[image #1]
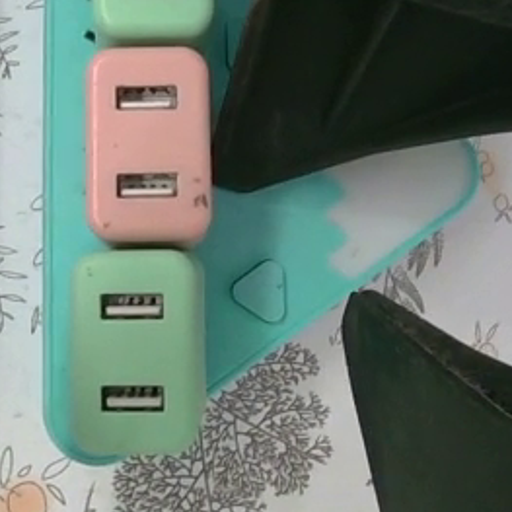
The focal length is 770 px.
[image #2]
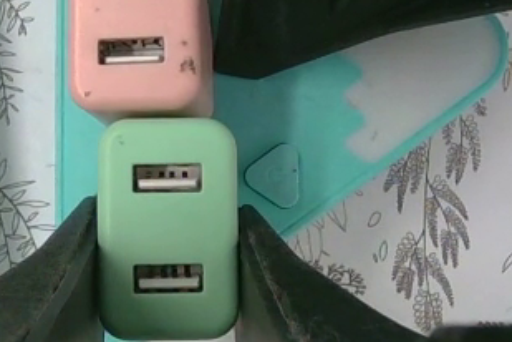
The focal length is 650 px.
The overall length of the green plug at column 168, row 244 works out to 4.0 cm.
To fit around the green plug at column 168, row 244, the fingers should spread 2.5 cm.
